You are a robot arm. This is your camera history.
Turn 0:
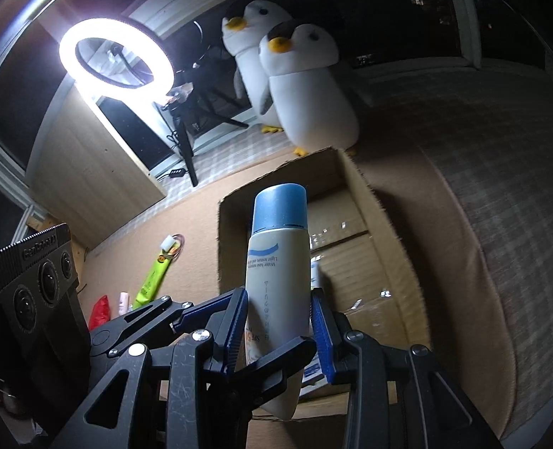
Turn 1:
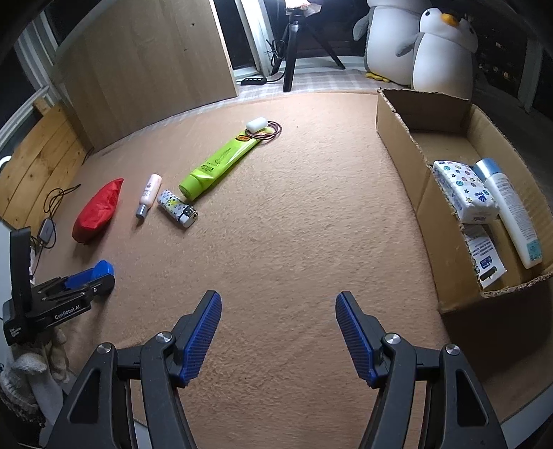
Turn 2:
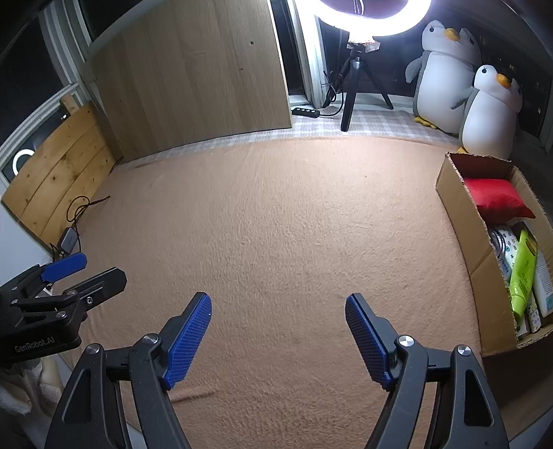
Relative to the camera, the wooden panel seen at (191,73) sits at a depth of 381 millimeters.
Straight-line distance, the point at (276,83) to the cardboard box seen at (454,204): 380 millimeters.
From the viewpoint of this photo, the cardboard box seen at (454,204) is 213 millimeters away.
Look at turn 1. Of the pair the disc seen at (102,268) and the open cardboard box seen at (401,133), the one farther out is the disc.
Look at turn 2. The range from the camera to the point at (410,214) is 249 millimeters.
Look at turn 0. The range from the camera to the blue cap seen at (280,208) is 116 millimeters.
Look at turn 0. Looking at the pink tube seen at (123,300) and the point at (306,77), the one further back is the pink tube seen at (123,300).
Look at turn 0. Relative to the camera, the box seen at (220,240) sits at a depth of 245 millimeters.
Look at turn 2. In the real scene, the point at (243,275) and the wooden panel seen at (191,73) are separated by 448 millimeters, point to point.
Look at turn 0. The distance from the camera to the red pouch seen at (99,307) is 361 millimeters.
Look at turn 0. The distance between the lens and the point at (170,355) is 62 millimeters.
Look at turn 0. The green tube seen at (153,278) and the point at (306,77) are 403 millimeters apart.
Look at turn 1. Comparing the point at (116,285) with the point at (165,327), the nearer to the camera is the point at (165,327).
